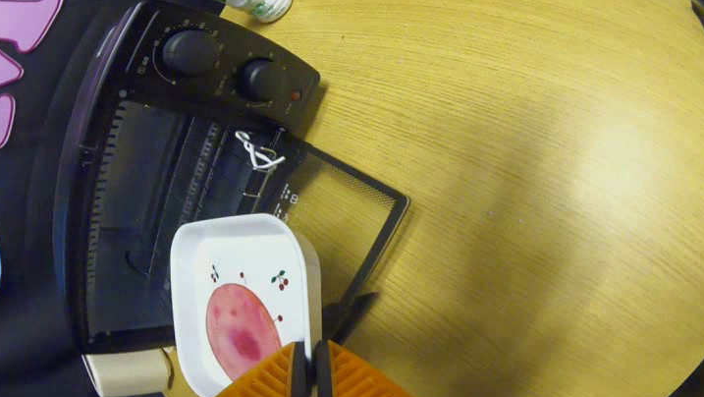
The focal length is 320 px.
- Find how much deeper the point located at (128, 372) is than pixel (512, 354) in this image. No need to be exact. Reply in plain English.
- The gap is 17 centimetres.
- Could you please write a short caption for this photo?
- An orange gripper reaches toward a toaster oven on a wooden table.
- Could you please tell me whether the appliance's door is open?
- Yes, the door is open.
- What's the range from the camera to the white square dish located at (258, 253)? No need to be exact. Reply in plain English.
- I'd say 18 centimetres.
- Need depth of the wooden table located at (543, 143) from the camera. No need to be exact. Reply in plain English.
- Approximately 19 centimetres.
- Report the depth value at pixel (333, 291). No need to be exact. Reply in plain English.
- Roughly 27 centimetres.
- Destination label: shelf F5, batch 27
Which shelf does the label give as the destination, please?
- The label gives shelf F5 as the destination.
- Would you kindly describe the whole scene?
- A dark toaster oven with its glass door open sits on a wooden table. A white square dish with a cherry pattern, holding a pink oval item, is in front of the orange gripper fingers. A thin white looped item is near the oven door's hinge.
